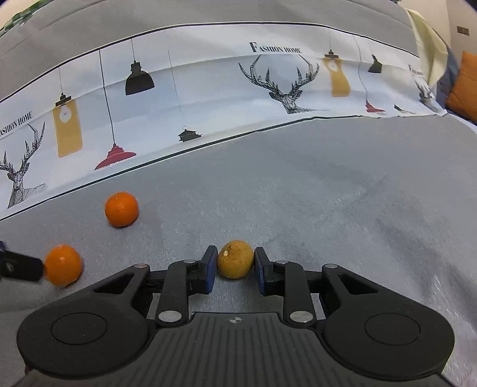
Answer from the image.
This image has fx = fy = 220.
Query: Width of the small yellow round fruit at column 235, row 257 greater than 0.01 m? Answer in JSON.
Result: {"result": true}
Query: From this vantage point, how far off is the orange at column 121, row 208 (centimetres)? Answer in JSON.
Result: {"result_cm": 19.7}
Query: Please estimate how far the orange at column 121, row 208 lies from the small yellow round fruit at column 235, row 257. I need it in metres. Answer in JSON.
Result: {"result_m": 0.133}
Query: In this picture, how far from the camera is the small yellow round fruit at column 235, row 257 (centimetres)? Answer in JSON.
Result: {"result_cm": 13.0}
